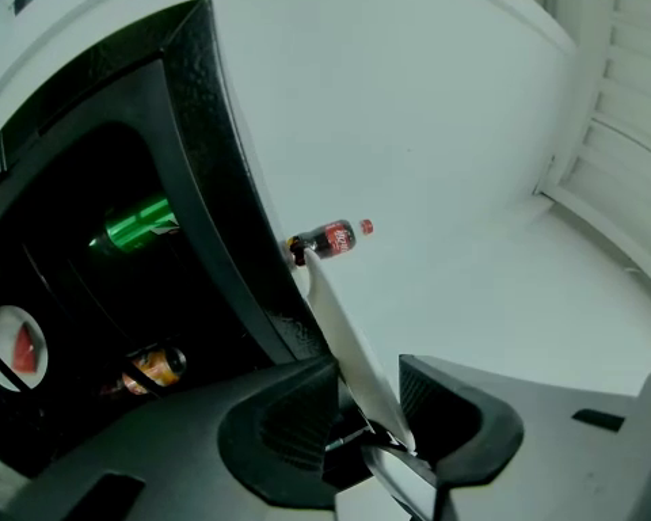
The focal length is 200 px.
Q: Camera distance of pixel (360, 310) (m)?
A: 0.695 m.
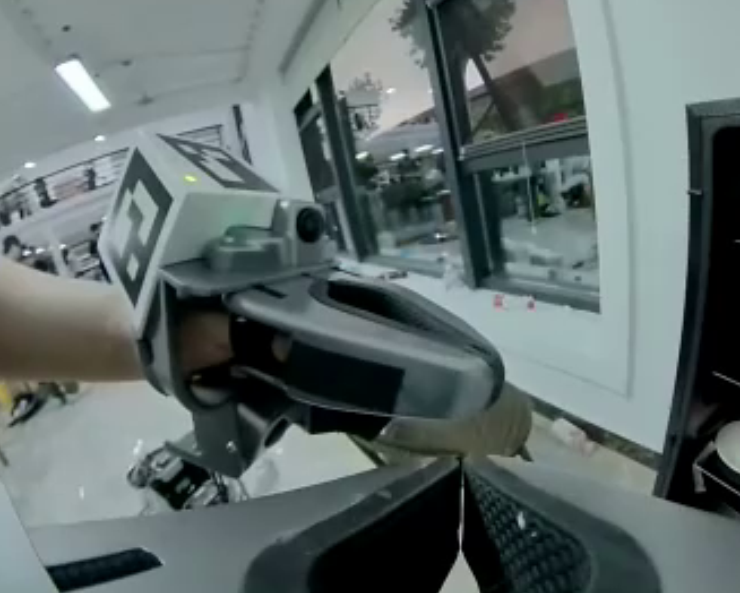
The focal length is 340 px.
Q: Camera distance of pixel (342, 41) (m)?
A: 2.162 m.
